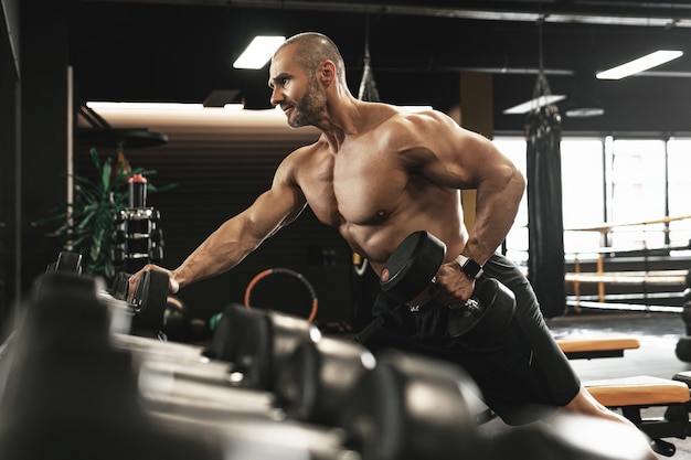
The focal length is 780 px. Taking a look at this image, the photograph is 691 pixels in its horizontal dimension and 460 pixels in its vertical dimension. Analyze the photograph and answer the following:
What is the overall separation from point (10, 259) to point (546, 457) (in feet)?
18.5

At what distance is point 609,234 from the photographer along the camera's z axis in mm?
11680

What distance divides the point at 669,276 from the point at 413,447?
956cm

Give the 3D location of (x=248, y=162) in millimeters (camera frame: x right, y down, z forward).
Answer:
(-1200, -837, 9742)

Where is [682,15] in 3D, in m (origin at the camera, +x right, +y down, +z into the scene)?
(3.21, -2.04, 7.46)

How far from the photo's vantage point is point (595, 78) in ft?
26.9

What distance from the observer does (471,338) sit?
1.91 metres

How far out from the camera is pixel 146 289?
0.95 meters

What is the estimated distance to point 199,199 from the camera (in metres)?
9.62

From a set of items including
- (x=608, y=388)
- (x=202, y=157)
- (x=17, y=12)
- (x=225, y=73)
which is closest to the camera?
(x=608, y=388)

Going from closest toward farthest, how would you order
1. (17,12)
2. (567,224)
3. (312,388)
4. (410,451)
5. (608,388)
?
(410,451) < (312,388) < (608,388) < (17,12) < (567,224)

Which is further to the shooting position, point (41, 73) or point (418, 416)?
point (41, 73)

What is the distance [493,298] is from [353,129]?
2.48 ft

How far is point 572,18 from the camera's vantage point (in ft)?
23.7

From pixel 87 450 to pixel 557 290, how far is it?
6.52 metres

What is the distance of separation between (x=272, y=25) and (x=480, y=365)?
5.16 m

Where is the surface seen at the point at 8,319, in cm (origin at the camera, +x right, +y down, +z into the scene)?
(-209, 55, 485)

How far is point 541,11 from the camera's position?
6949 mm

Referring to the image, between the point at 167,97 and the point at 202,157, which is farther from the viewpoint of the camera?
the point at 202,157

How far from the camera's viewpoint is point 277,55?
207 cm

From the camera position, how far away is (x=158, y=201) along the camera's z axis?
30.9 feet

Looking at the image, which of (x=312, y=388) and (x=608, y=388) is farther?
(x=608, y=388)

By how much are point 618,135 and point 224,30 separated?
24.1 ft
